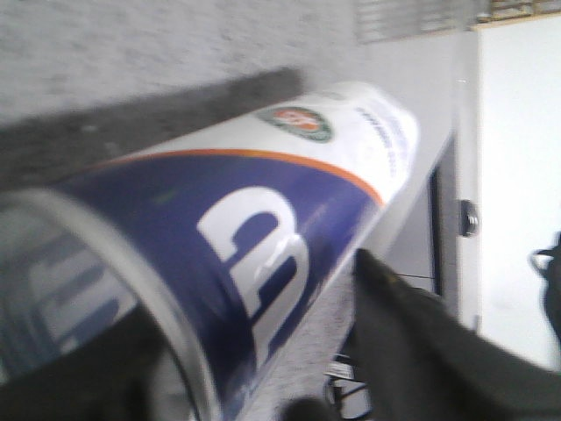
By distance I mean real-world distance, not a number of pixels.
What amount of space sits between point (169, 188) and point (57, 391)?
0.047 metres

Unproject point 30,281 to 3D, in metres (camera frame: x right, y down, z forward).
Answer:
(-0.051, 0.018, 0.087)

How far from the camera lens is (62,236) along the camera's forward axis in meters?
0.088

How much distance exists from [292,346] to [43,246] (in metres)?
0.184

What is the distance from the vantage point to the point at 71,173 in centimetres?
13.3

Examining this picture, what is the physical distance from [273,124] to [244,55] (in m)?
0.085

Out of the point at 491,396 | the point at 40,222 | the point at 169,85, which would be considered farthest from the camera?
the point at 169,85

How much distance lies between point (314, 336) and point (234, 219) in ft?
0.637

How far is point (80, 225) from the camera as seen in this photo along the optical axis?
88mm

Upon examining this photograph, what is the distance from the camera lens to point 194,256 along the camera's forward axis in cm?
9.0

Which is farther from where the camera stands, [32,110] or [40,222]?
[32,110]

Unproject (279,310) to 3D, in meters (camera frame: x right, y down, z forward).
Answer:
(-0.001, 0.029, 0.104)

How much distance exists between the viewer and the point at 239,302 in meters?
0.094

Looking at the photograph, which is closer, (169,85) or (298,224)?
(298,224)

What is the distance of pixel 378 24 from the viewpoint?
14.67 inches

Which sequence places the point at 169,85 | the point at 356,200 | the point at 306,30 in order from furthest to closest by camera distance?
1. the point at 306,30
2. the point at 169,85
3. the point at 356,200

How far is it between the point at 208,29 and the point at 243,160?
0.094 m

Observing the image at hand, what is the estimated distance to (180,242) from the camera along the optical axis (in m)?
0.090

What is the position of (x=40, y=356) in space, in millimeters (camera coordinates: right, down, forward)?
(-47, 33, 85)

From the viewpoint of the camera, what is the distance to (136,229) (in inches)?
3.49

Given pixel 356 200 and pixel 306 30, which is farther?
pixel 306 30

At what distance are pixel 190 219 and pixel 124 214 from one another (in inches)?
0.53

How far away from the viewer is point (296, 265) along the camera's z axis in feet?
0.357
